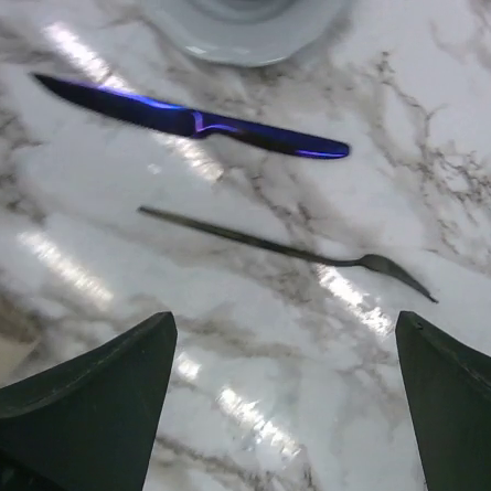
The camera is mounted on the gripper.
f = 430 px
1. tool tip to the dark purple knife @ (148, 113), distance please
21 centimetres
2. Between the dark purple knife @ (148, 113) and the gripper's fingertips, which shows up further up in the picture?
the dark purple knife @ (148, 113)
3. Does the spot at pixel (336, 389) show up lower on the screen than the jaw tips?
yes
